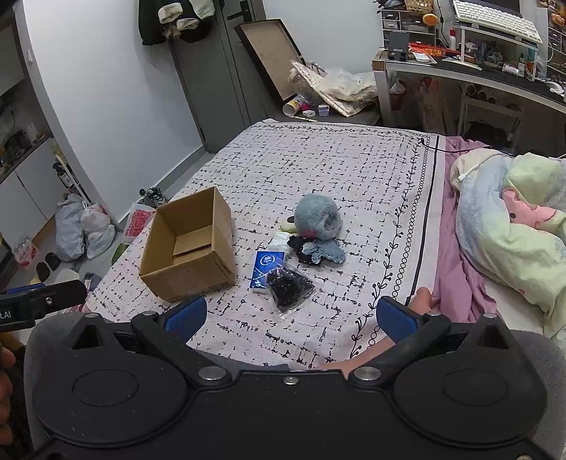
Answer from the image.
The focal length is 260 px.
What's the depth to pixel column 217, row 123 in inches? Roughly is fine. 68 inches.
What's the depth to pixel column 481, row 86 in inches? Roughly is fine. 29 inches.
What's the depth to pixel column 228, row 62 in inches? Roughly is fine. 52 inches.
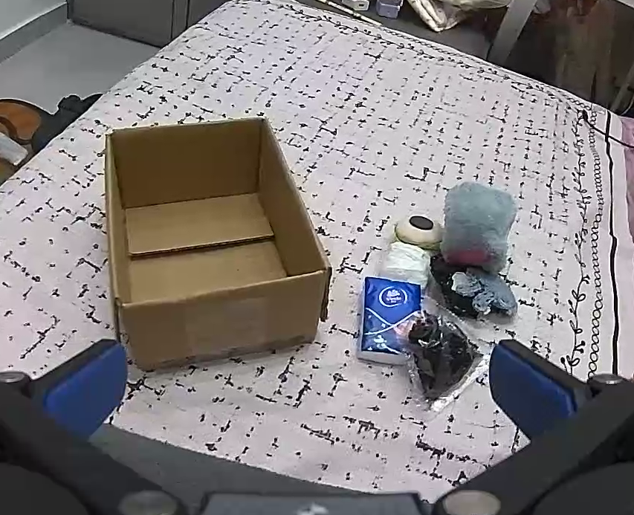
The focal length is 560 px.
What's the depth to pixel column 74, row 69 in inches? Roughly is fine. 59 inches.
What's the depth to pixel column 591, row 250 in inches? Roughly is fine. 24 inches.
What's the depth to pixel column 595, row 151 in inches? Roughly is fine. 30 inches.
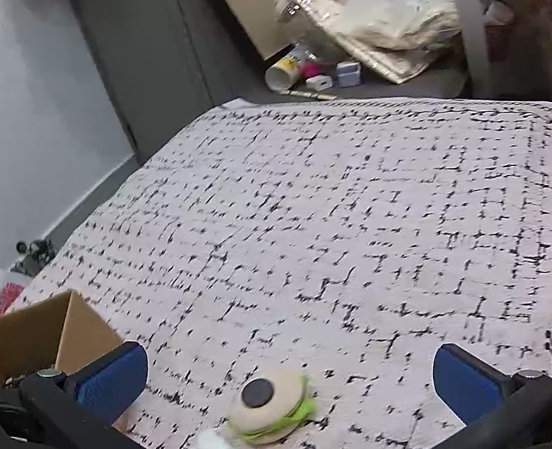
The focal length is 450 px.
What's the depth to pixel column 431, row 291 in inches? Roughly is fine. 13 inches.
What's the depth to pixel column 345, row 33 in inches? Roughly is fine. 32 inches.
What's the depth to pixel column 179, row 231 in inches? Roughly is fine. 21 inches.
